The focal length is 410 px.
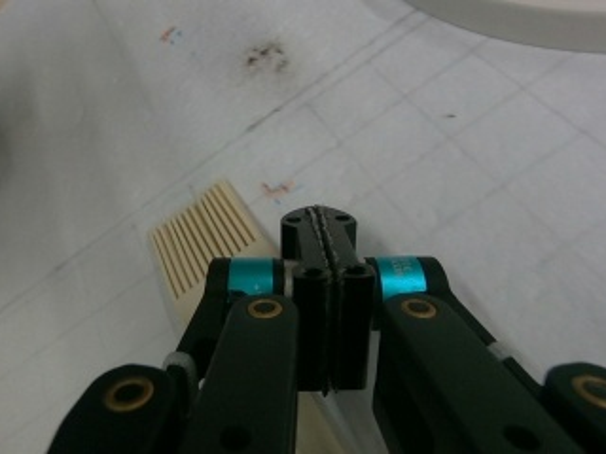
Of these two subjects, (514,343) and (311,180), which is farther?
(311,180)

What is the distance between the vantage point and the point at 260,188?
0.421 ft

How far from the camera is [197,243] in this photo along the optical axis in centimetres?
12.7

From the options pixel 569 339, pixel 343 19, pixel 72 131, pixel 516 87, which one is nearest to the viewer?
pixel 569 339

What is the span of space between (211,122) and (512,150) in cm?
9.5

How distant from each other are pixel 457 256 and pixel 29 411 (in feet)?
0.442

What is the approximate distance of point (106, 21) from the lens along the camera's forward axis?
0.624 ft

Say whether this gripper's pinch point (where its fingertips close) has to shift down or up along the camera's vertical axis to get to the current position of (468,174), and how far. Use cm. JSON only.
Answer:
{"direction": "up", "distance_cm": 2.0}

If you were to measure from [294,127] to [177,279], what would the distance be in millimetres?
61

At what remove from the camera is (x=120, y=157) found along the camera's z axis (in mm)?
152

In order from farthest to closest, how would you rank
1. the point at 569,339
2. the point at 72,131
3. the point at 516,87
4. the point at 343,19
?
the point at 72,131
the point at 343,19
the point at 516,87
the point at 569,339

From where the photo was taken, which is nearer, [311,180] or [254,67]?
[311,180]

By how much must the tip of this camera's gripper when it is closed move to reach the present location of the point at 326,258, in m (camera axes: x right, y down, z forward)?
(0.004, 0.000, -0.032)

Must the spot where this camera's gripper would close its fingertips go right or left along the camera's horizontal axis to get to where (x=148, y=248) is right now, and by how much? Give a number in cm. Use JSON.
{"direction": "left", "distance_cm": 5.1}

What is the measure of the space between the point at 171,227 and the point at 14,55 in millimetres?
161

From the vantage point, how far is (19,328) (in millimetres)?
136

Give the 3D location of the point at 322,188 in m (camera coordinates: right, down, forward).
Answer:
(0.006, -0.011, 0.122)

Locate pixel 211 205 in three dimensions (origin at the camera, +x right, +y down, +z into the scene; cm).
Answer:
(-3.0, -0.7, 13.1)

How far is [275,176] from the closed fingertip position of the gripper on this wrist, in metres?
0.029

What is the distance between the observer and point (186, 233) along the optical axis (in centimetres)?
12.9

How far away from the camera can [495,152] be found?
0.365ft

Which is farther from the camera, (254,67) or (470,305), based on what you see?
(254,67)

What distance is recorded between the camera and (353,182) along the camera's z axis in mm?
120

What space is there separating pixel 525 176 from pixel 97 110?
159mm

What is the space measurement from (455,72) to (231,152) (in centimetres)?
7.3

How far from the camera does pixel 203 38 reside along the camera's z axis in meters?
0.164

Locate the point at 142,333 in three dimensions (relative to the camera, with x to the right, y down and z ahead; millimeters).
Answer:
(-48, 32, 121)
